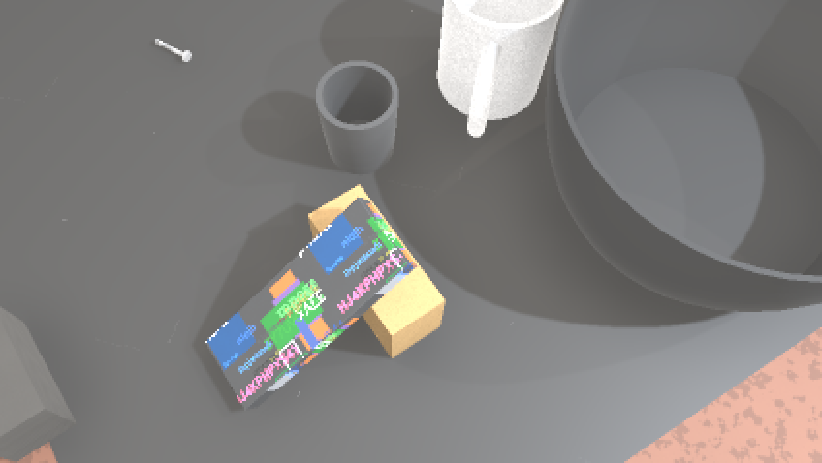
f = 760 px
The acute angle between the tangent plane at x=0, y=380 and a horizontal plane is 0 deg.
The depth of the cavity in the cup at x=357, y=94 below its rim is 0.052 m.
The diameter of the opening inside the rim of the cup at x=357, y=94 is 0.039 m.
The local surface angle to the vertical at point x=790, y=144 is 90 deg.
